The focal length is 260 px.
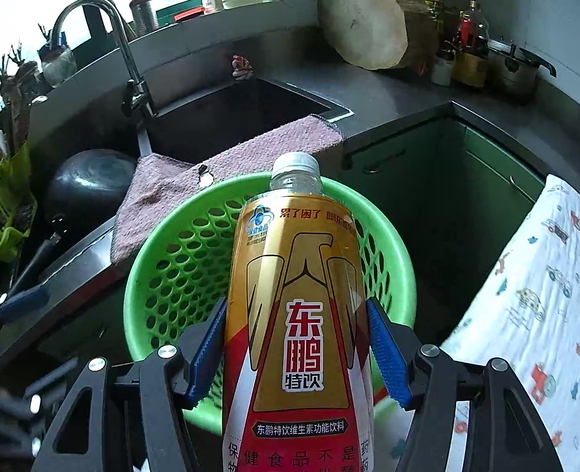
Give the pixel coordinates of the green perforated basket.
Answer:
(164, 270)

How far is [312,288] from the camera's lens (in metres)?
0.096

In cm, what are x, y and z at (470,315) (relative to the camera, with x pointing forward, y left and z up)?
(20.9, -18.7, -8.3)

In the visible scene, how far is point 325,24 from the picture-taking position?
24.18 inches

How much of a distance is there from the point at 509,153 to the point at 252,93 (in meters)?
0.687

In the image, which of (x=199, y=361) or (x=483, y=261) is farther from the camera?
(x=483, y=261)

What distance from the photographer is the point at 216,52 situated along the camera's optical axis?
1.872ft

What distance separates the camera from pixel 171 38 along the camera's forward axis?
482 mm

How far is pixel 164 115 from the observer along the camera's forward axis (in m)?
0.551

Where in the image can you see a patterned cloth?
(547, 307)

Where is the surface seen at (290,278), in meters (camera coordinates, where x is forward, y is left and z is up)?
(0.097, 0.000, -0.016)

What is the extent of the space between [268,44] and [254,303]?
2.670 feet

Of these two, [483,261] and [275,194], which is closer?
[275,194]

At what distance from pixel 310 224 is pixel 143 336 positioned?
7.53 inches

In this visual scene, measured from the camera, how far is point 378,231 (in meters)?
0.237

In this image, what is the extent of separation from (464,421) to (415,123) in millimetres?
506

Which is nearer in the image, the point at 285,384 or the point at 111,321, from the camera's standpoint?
the point at 285,384

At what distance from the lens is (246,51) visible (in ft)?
2.002

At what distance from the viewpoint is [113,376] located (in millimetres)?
62
